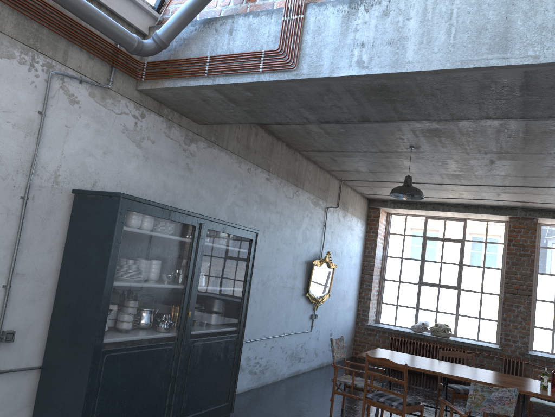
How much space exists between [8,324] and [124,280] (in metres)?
0.91

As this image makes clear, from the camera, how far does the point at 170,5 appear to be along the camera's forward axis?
4.93 metres

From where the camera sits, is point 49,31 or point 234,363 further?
point 234,363

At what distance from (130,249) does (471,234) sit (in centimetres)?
970

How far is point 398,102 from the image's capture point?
4.19 meters

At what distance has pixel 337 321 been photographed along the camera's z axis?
10.6m

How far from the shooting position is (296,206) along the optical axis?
27.4 feet

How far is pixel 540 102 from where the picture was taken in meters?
3.79

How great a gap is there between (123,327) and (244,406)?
2.93 meters

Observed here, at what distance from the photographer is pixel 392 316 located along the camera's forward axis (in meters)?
12.2

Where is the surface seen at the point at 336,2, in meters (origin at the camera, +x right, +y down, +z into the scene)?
(0.49, -1.69, 3.94)

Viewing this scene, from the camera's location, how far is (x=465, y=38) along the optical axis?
3.42m

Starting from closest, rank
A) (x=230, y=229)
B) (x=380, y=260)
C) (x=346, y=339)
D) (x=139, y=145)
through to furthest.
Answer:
(x=139, y=145) → (x=230, y=229) → (x=346, y=339) → (x=380, y=260)

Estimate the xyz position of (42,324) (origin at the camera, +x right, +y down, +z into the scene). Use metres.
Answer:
(-1.97, 0.98, 4.04)

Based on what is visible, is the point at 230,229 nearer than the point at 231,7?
No

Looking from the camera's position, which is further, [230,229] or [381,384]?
[381,384]

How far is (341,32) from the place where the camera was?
3873 mm

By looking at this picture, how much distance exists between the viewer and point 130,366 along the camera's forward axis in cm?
417

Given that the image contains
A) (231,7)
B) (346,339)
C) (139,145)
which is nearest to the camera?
(231,7)

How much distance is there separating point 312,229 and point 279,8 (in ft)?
17.5

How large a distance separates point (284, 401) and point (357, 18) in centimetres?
529

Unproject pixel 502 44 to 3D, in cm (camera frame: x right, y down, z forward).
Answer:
(155, -113, 330)

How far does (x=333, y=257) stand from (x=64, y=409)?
6.95 metres
